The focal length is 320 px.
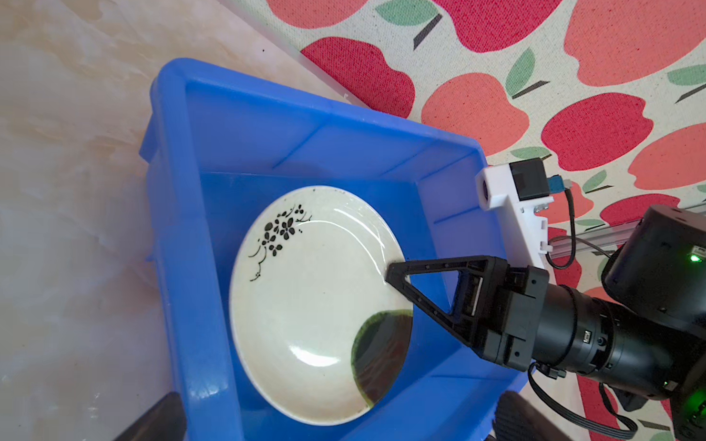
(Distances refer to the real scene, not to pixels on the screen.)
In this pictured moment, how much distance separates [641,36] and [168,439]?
559mm

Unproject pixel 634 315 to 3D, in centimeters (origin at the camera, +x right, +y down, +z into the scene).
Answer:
(20.0, 6.4, 23.5)

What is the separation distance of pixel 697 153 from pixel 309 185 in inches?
26.57

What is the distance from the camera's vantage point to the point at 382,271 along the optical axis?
27.5 centimetres

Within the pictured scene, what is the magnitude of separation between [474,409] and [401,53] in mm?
368

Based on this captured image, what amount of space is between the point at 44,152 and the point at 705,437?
422 mm

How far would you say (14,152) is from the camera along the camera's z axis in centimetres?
17.1

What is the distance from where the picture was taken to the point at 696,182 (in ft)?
2.063

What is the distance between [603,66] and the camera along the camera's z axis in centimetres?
42.4

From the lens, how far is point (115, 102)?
21.5 cm

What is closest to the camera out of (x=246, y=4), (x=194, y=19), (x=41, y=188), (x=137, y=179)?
(x=41, y=188)

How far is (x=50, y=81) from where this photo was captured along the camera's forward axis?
192 mm

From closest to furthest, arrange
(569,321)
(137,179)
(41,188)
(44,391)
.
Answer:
(44,391)
(41,188)
(137,179)
(569,321)

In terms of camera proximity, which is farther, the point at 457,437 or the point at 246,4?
the point at 246,4

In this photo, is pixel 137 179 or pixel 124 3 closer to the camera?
pixel 137 179

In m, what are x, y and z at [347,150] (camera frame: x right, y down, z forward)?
(-0.006, -0.058, 0.285)

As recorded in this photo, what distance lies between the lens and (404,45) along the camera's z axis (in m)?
0.395

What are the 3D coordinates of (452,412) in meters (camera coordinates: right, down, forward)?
(0.080, 0.146, 0.263)

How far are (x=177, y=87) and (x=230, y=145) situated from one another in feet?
0.240

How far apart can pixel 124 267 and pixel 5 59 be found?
131 millimetres

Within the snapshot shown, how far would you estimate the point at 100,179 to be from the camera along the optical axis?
196 mm

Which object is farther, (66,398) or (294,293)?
(294,293)

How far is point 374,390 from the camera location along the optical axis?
23.8 cm
